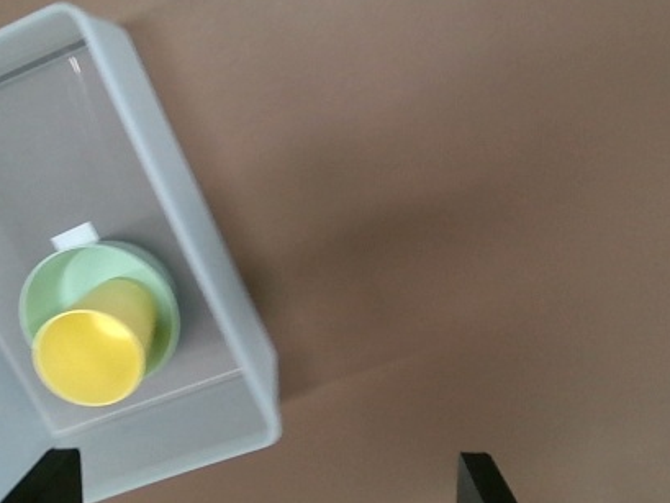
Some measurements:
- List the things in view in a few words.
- Yellow cup, light green bowl, white tag, grey bin, gripper tips
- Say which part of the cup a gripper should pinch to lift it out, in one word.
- Rim
- Of pixel (405, 151) and pixel (243, 457), which lies nearer to the camera?
- pixel (405, 151)
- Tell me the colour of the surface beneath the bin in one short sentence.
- The surface is brown.
- Let me know the depth of the spot at pixel (90, 344).
- 45.5 centimetres
